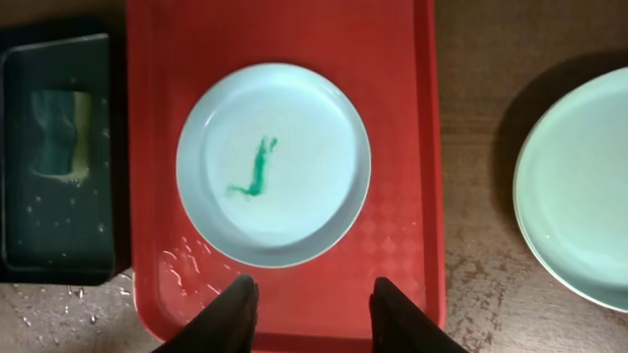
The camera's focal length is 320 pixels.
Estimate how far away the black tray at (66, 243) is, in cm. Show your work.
Physical size ≈ 27.7 cm
Edges: (65, 20), (65, 282)
Apparent size = 282 - 20 = 262 px
Distance = focal length * physical size / apparent size = 320 * 27.7 / 262 = 33.8 cm
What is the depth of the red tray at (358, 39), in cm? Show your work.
Physical size ≈ 29.8 cm
Edges: (130, 177), (439, 172)
Apparent size = sqrt((439 - 130)^2 + (177 - 172)^2) = 309 px
Distance = focal length * physical size / apparent size = 320 * 29.8 / 309 = 30.9 cm
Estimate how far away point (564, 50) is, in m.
0.267
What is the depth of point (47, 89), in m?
0.365
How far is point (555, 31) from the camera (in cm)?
26.9
